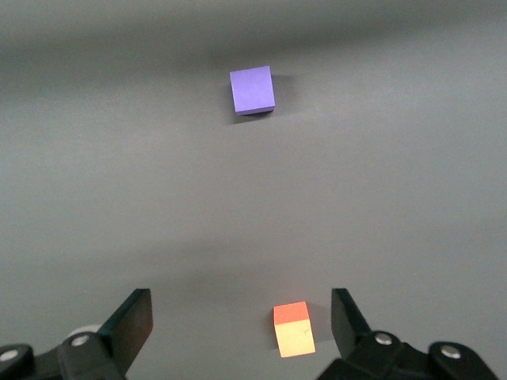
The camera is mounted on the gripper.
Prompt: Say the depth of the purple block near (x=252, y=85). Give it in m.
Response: 0.460 m.

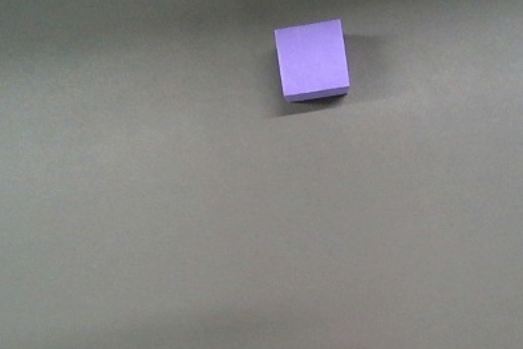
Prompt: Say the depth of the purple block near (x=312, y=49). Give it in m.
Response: 0.462 m.

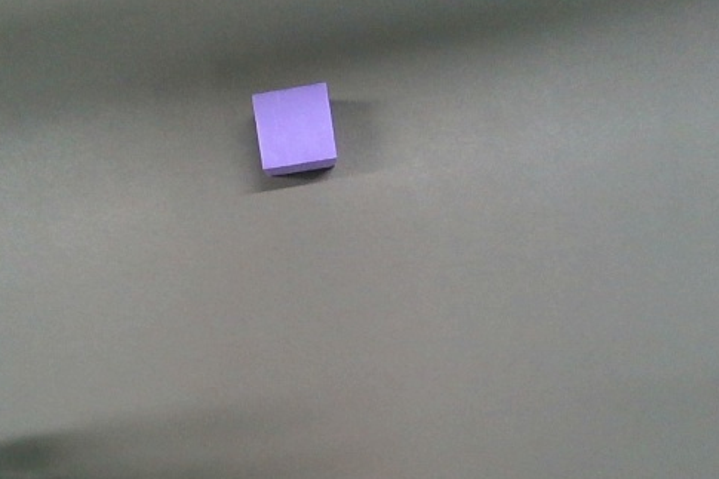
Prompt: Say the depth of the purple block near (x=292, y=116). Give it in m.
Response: 0.459 m.

